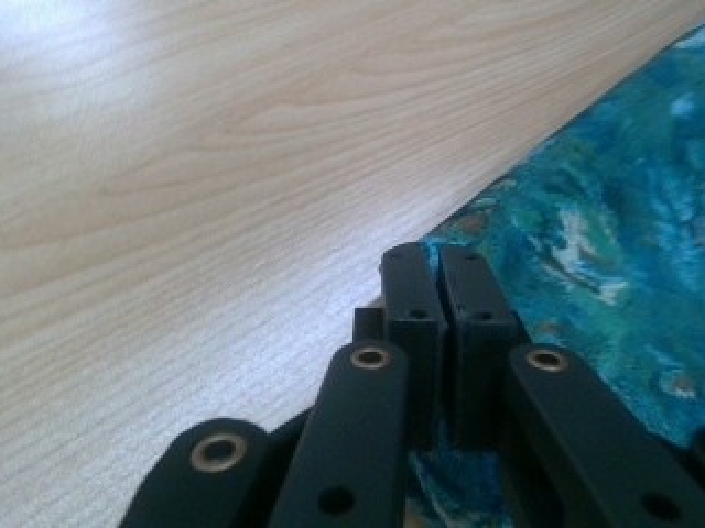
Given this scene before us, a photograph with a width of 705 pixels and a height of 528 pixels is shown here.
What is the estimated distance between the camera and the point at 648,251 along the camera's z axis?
0.464ft

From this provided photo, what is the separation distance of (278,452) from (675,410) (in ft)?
0.292

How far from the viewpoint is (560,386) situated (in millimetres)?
64

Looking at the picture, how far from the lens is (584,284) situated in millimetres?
122

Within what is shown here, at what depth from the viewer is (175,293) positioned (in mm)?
125

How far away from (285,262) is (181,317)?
0.030 m

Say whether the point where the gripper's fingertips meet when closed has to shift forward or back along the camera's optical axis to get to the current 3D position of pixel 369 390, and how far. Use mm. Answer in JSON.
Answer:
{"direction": "back", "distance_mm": 47}

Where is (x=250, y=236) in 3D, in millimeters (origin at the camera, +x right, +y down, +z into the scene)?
(-28, -8, 135)

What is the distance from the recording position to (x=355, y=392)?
66 mm

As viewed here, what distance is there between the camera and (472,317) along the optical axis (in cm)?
7.5

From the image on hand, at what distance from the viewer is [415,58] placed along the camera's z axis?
0.593ft

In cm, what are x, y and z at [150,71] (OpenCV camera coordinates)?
(-6.6, -6.3, 16.0)

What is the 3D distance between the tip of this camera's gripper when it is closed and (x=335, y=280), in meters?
0.029

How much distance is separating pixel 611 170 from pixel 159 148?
0.459 ft

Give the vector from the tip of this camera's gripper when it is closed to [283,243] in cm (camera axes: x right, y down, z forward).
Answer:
(-3.7, -1.3, 2.3)

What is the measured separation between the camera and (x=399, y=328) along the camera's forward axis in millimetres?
78

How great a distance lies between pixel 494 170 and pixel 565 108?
4.8 centimetres

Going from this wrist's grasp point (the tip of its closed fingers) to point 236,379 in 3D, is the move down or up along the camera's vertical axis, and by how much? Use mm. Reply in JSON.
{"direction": "down", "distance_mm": 20}

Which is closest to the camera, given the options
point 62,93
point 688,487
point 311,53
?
point 688,487

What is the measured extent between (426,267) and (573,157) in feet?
0.268

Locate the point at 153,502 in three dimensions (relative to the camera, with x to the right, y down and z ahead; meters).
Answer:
(-0.021, 0.026, 0.052)

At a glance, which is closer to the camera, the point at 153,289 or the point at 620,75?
the point at 153,289

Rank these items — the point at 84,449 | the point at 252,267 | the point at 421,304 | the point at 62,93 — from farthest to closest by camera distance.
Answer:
the point at 62,93, the point at 252,267, the point at 84,449, the point at 421,304

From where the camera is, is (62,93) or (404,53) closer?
(62,93)

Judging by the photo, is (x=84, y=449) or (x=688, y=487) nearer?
(x=688, y=487)

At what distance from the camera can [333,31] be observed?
0.182 meters
